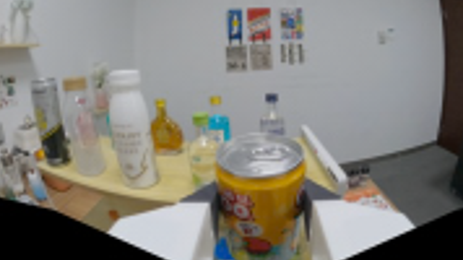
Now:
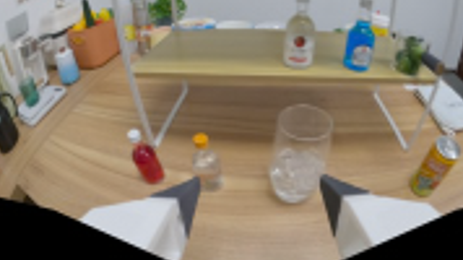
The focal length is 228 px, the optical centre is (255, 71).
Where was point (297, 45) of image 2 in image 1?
hidden
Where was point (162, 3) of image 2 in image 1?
hidden
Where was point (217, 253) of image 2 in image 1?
out of view
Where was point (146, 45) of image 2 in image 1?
hidden
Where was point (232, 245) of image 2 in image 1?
out of view
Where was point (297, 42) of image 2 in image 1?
hidden
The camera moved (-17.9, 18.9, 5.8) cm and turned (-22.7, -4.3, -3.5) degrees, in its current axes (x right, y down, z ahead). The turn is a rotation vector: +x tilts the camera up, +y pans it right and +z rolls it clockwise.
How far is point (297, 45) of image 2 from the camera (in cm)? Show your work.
Same point in image 1: hidden, so can't triangulate
Depth by eye ≈ 28.3 cm
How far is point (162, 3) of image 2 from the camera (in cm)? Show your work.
Same point in image 1: hidden, so can't triangulate
Depth by eye ≈ 136.7 cm
